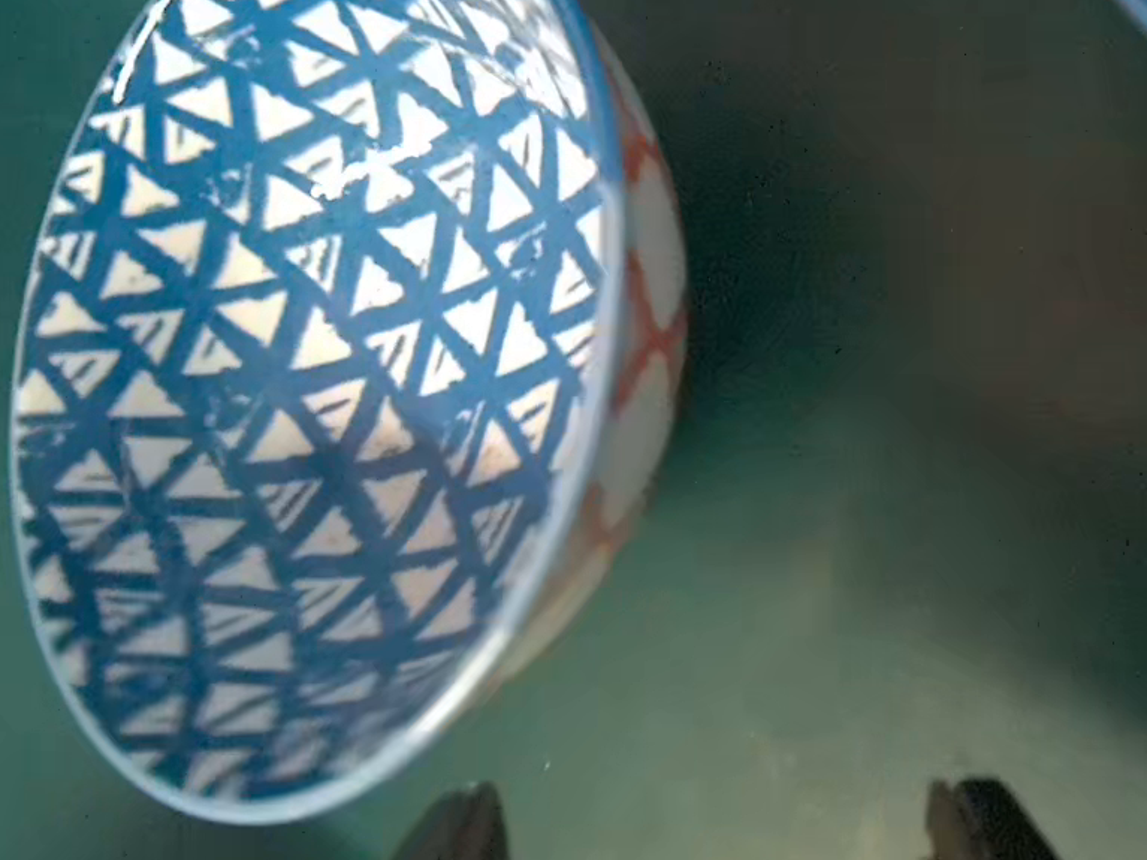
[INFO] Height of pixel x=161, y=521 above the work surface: 2 inches.
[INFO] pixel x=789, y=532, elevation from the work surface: 0 inches.
